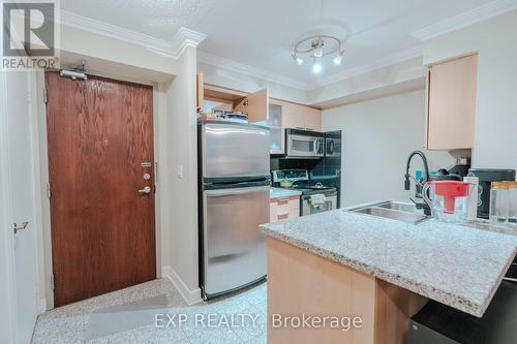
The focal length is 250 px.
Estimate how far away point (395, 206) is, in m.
1.88
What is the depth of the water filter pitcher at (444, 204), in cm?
132.5
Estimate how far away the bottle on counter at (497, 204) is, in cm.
138.8
